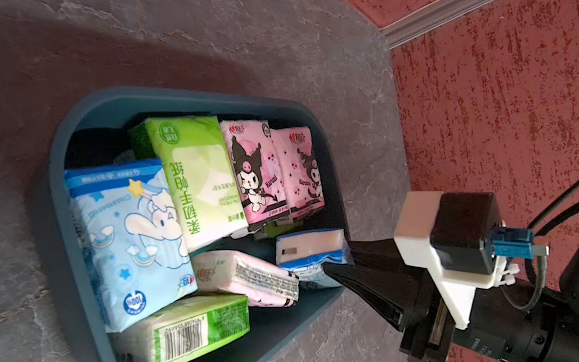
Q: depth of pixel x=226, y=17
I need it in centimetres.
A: Approximately 37 cm.
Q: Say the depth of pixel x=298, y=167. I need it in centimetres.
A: Approximately 31 cm.
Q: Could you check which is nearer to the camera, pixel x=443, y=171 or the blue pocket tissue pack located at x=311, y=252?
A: The blue pocket tissue pack located at x=311, y=252.
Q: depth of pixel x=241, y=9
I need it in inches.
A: Approximately 15 in.
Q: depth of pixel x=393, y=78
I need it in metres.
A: Approximately 0.74 m.
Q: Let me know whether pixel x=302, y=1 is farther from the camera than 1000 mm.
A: No.
